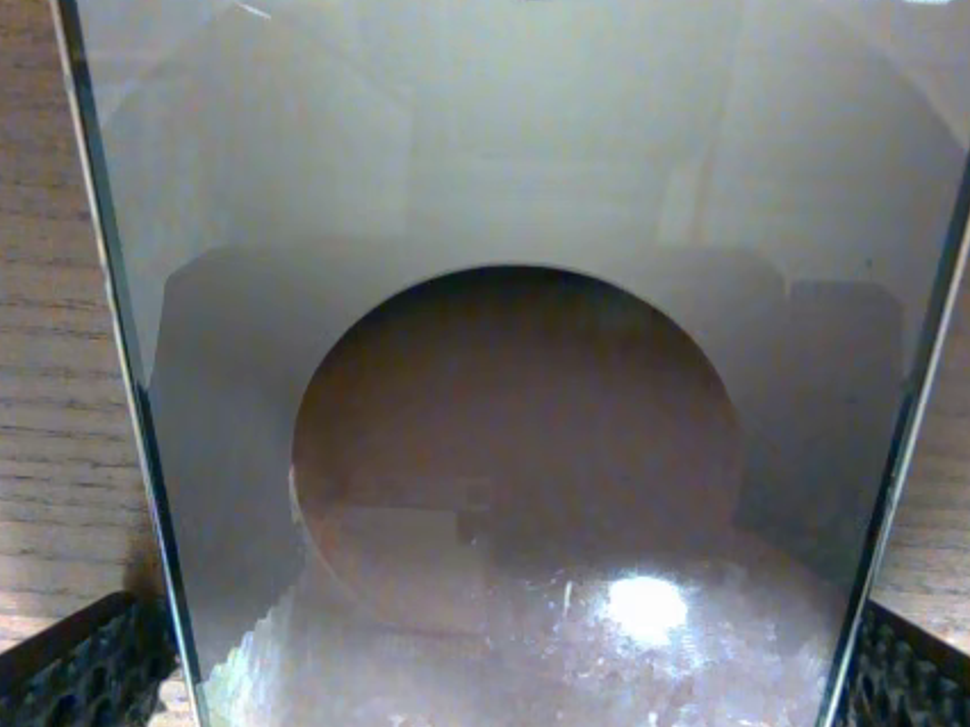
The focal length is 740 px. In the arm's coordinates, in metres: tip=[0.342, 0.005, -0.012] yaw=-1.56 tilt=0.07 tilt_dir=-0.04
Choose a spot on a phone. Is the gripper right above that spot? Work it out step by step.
Phone: at (531, 213)
Where the gripper would land: (488, 638)
Error right in the image ~ 0.004 m
Error up in the image ~ 0.055 m
Image right, in the arm's axes = (cos(yaw), sin(yaw)) = (cos(-1.56), sin(-1.56)) = (0.011, -1.000)
Image up, in the arm's axes = (-sin(yaw), cos(yaw)) = (1.000, 0.011)
Move = error right * image right + error up * image up = 0.004 * (0.011, -1.000) + 0.055 * (1.000, 0.011) = (0.055, -0.003) m
New position = tip + move = (0.342, 0.005) + (0.055, -0.003) = (0.397, 0.002) m
Distance to move = sqrt(0.055**2 + (-0.003)**2) = 0.055 m
Lined up (within 0.02 m)? 0.055 >= 0.02, so no
